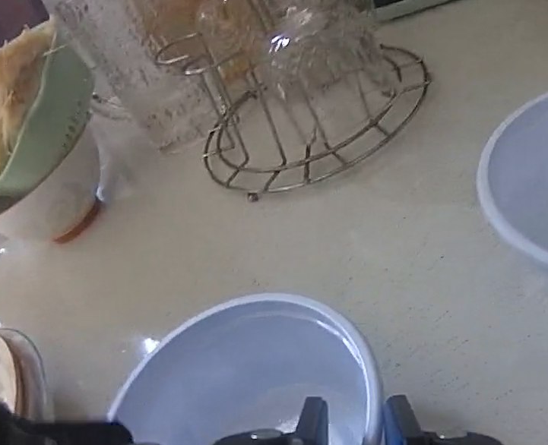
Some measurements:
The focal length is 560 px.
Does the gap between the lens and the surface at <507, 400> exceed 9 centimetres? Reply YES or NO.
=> YES.
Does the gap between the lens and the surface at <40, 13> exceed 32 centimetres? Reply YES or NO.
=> YES.
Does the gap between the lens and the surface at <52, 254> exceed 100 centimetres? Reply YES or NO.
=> NO.
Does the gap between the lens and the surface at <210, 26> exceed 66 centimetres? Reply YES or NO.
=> NO.
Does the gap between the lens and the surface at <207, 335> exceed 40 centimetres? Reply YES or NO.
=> NO.
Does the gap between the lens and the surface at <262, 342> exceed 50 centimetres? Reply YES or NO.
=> NO.
